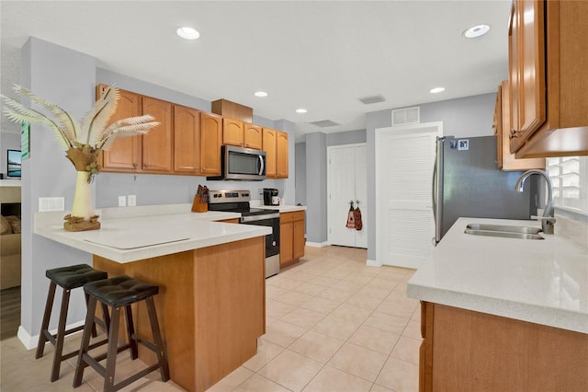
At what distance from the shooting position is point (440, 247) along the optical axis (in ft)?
4.83

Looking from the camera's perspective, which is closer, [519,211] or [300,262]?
[519,211]

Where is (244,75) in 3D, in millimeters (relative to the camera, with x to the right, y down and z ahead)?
(-543, -1324, 3061)

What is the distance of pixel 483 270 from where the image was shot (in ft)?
3.42

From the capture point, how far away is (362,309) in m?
2.85

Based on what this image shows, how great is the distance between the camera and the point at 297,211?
15.1 ft

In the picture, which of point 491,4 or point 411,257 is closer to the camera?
point 491,4

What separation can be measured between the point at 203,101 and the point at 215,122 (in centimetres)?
53

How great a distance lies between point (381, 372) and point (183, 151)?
2.87m

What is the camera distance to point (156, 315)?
5.81 ft

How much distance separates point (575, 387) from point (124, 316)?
253 cm

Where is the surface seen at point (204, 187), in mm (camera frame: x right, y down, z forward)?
(-1168, -114, 3615)

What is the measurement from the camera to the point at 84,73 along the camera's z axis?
254cm

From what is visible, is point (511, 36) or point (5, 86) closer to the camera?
point (511, 36)

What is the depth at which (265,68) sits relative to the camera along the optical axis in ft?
9.48

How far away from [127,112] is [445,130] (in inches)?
156

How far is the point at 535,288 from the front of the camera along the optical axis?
0.84m

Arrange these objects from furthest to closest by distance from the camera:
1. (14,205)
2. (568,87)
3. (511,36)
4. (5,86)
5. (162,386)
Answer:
(14,205), (5,86), (162,386), (511,36), (568,87)

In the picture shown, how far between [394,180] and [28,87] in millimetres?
4415

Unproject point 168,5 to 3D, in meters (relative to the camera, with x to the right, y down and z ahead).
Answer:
(-0.86, -1.30, 1.90)

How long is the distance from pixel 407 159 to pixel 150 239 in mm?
3866

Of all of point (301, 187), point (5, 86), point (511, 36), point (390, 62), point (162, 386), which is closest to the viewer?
point (511, 36)

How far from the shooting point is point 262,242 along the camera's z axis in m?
2.11
